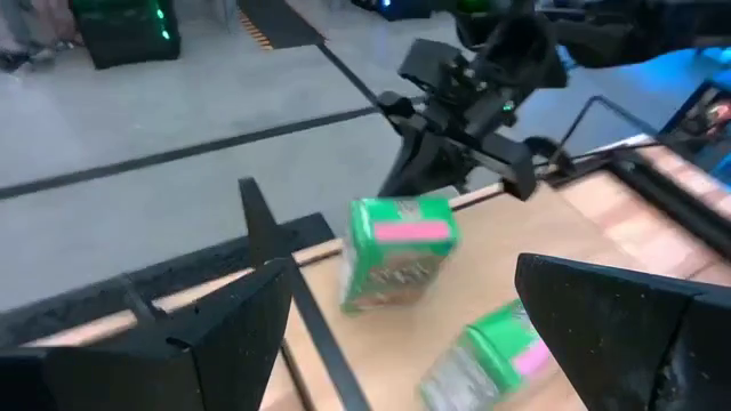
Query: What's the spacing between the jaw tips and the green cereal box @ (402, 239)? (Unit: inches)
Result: 6.7 in.
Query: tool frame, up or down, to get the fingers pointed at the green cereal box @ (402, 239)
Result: Down.
